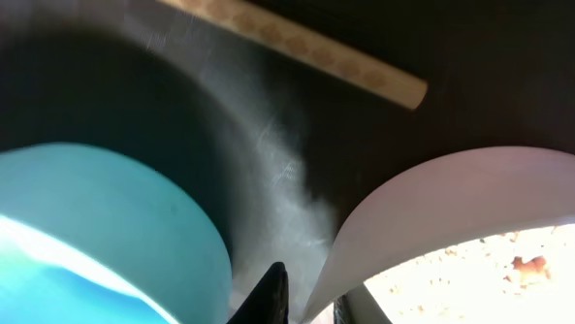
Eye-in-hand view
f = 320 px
The sideways and vertical offset from the gripper's axis to the light blue bowl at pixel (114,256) is 4.4 centimetres to the left and 2.4 centimetres up.
The light blue bowl has a depth from the camera of 7.2 centimetres.
